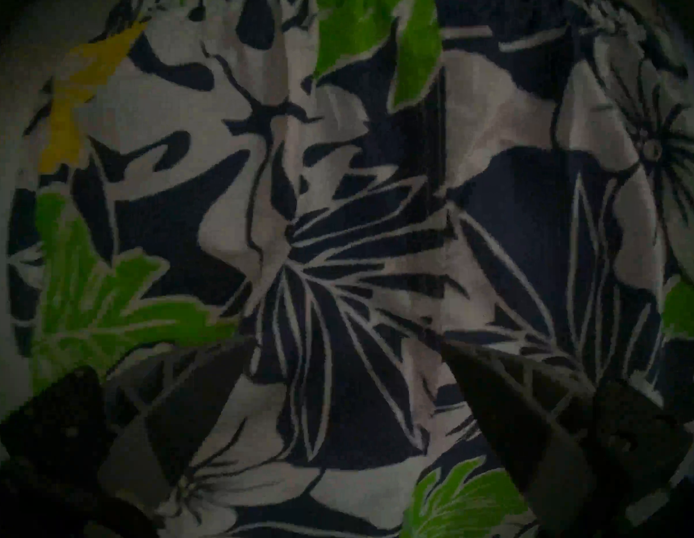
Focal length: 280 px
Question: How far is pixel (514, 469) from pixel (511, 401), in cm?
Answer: Approx. 2.0 centimetres

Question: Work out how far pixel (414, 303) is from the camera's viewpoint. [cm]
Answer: Approx. 13.0 centimetres

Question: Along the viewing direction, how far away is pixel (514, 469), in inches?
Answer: Approx. 2.6 inches

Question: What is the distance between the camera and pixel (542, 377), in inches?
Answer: Approx. 2.8 inches

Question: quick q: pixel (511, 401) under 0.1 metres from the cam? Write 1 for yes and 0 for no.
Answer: 1

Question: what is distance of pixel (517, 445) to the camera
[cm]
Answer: Approx. 6.5 centimetres

